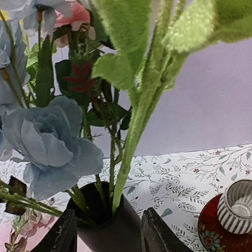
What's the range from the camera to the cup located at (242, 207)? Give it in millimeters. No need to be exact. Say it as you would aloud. two hundred seventy-one millimetres
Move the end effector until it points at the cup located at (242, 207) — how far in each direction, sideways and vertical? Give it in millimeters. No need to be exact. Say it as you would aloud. right by two hundred eighty-two millimetres / down by one hundred eighty-four millimetres
